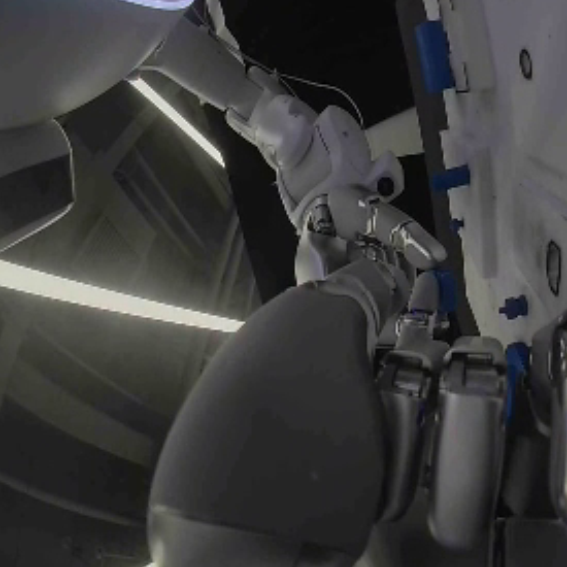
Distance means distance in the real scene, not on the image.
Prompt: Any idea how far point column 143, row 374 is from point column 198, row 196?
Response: 6ft

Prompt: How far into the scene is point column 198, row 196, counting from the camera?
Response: 12ft

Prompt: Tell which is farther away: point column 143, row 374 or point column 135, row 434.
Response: point column 143, row 374

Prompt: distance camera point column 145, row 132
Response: 9ft

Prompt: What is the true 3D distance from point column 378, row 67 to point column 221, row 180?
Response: 10ft

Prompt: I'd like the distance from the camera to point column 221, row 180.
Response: 13ft

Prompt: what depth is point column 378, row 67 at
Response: 4ft

